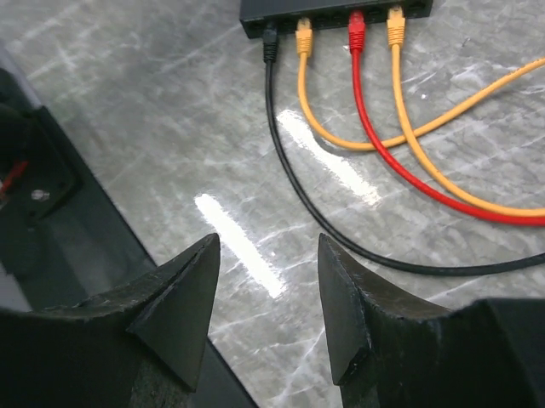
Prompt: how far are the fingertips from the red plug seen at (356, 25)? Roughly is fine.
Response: 210 millimeters.

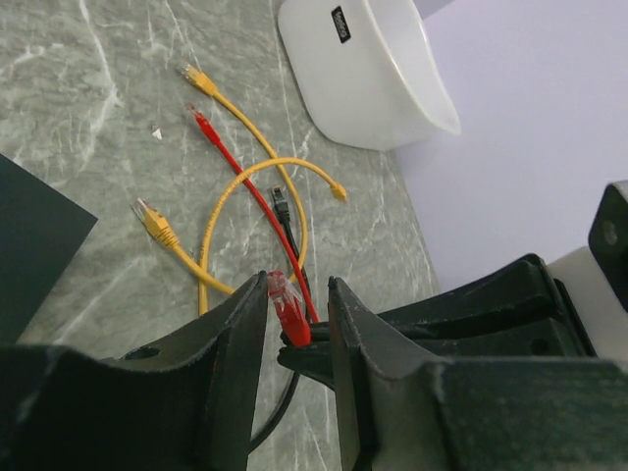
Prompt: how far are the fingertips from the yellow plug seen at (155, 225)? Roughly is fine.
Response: 168 millimeters.

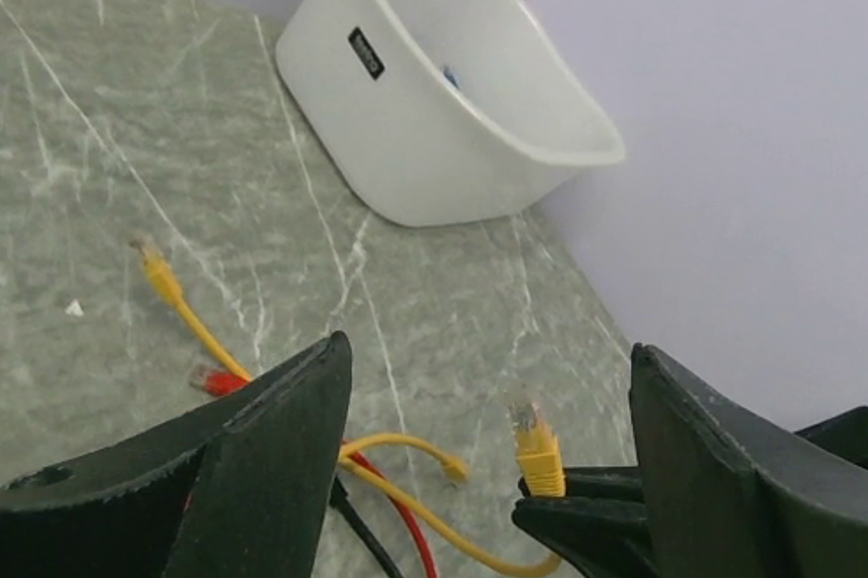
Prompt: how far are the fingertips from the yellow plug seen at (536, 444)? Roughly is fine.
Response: 82 millimeters.

